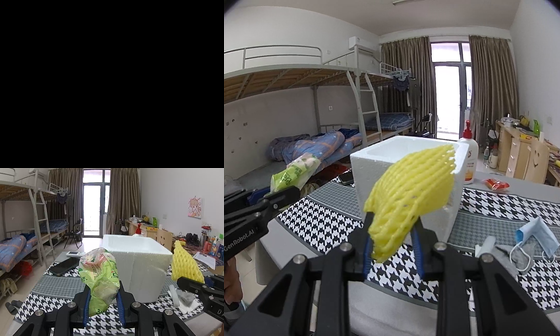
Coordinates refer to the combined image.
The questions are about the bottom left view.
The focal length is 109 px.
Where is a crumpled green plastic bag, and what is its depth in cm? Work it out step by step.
Location: (100, 274)
Endpoints: (86, 284), (118, 276)
Size in pixels = sqrt((118 - 86)^2 + (284 - 276)^2) = 33 px
Real size ≈ 3.2 cm
Distance = focal length * real size / size in pixels = 109 * 3.2 / 33 = 10.6 cm
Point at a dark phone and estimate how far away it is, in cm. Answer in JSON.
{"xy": [65, 266], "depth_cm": 46.6}
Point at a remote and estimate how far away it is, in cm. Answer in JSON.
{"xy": [74, 254], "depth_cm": 58.4}
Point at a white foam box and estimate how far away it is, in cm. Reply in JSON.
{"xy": [138, 260], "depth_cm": 23.4}
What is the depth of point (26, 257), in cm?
190.1
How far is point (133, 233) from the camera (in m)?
2.569
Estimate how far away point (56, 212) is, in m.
3.446
